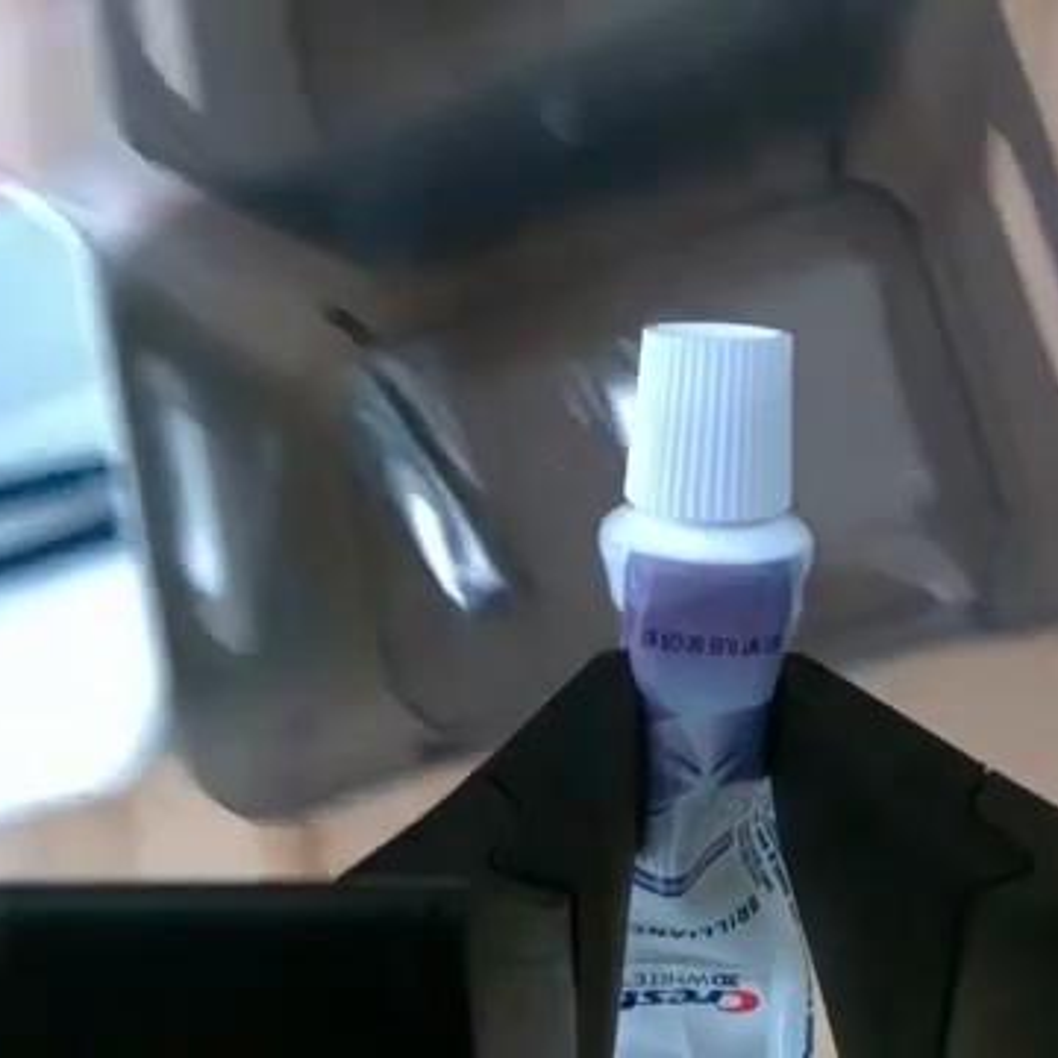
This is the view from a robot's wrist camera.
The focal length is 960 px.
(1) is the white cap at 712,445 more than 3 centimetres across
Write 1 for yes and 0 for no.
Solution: 0
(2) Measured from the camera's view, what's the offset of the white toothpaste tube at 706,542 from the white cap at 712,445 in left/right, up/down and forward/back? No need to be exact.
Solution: 0 centimetres left; 1 centimetre down; 0 centimetres back.
